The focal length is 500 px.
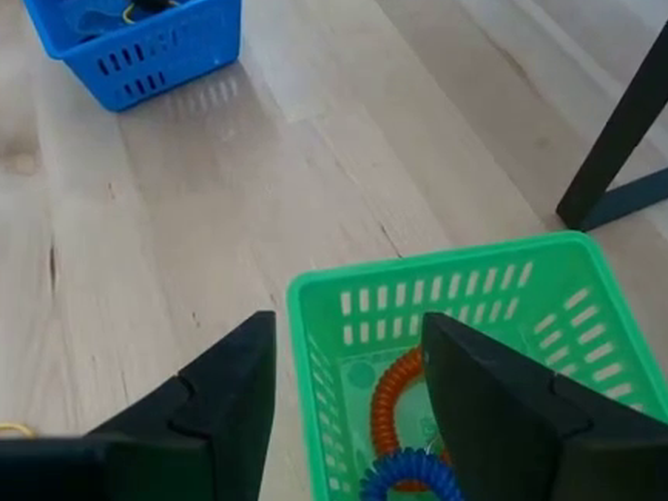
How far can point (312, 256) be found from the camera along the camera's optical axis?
25.0 cm

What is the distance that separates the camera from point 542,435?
6.5cm

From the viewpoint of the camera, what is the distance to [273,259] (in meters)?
0.250

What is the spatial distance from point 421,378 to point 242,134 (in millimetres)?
169

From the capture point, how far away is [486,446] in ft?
0.262

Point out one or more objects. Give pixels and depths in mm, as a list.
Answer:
- orange coil (395,390): 207 mm
- blue coil (411,464): 176 mm
- green basket (465,259): 184 mm

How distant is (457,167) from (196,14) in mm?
164

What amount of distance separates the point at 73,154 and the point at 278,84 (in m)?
0.130

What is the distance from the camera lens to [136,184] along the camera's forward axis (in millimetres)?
274

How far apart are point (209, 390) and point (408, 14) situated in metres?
0.329

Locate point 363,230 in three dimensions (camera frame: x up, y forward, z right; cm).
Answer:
(1.0, 25.7, 1.5)

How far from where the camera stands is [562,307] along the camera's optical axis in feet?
0.655

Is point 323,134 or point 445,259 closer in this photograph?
point 445,259

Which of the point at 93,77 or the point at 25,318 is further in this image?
the point at 93,77

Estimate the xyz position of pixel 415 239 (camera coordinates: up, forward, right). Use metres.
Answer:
(0.005, 0.254, 0.040)

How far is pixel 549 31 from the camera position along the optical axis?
1.063 ft

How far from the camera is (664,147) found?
0.277 m

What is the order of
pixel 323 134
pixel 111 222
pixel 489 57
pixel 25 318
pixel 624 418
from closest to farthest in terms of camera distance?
pixel 624 418 < pixel 25 318 < pixel 111 222 < pixel 323 134 < pixel 489 57
